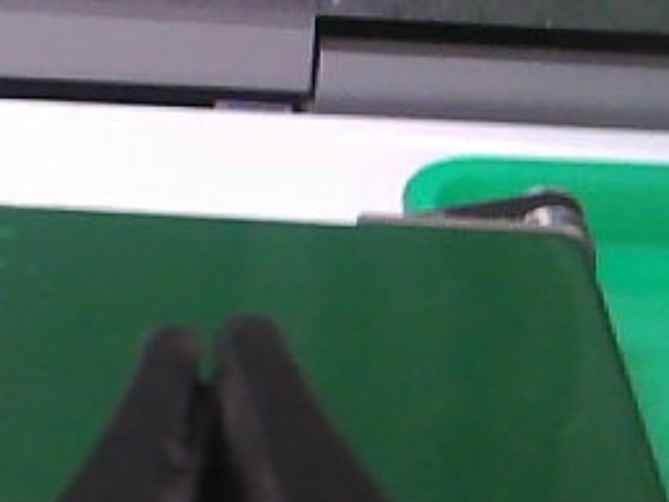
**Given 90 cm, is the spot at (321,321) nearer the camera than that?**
yep

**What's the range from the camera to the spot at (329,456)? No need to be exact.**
9 cm

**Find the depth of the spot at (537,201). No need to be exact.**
46 cm

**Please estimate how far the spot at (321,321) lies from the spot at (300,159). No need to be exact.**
21 cm

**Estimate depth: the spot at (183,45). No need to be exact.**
61 cm

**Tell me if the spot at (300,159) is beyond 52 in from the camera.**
nope

